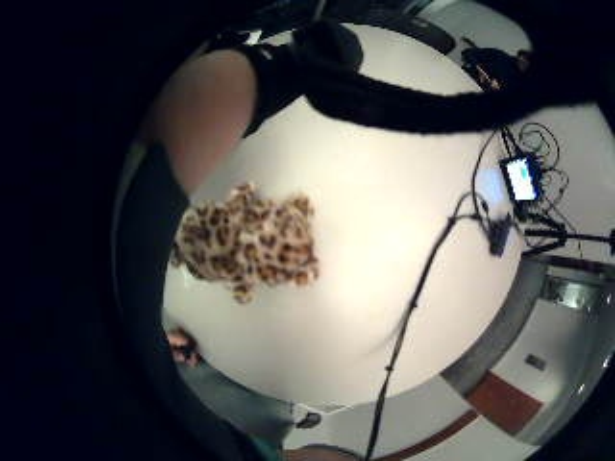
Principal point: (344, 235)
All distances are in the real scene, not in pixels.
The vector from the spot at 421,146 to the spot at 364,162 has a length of 11.1 cm.
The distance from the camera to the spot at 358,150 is 17.3 cm.
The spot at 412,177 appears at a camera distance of 18.8 cm.
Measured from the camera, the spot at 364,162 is 17.5 cm away.
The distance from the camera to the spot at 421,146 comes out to 19.2 cm.
